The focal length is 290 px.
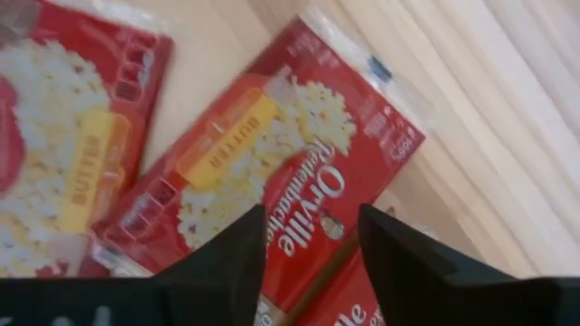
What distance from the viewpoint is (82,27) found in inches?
6.00

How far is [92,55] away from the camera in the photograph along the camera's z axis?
0.153 meters

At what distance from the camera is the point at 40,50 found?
0.484ft

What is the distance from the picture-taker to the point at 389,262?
0.080 meters

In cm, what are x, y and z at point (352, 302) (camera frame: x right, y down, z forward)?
(3.6, 7.8, 16.4)

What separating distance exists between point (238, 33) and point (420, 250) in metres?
0.161

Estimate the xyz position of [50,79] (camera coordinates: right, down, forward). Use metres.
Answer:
(-0.122, -0.044, 0.147)

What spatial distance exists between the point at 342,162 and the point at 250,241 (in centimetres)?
10.4

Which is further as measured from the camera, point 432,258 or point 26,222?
point 26,222

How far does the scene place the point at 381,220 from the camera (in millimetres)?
90

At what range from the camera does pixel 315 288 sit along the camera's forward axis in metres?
0.161

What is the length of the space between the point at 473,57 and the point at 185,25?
194 mm

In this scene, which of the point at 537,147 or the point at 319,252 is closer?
the point at 319,252

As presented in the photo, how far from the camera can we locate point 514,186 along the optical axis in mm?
199

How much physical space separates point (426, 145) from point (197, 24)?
0.163 m

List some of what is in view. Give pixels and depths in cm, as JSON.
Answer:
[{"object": "flat glossy red popcorn bag", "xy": [271, 163], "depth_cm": 16.0}]

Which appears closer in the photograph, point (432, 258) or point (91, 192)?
point (432, 258)

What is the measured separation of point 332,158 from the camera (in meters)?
0.167
